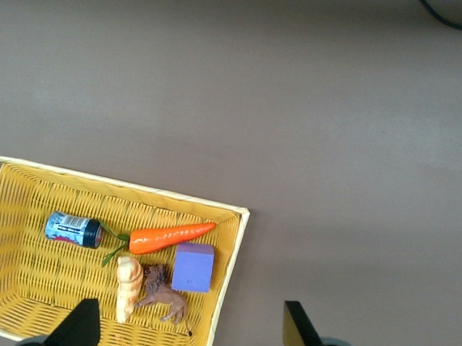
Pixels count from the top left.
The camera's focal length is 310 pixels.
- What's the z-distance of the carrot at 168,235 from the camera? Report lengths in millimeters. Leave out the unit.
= 512
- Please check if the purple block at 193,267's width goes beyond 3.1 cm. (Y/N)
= Y
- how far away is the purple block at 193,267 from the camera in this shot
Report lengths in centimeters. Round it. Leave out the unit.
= 49
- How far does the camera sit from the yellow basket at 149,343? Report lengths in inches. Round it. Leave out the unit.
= 21
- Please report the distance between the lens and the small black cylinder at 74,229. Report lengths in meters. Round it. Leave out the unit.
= 0.49
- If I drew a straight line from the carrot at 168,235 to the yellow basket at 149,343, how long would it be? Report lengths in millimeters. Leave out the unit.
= 194
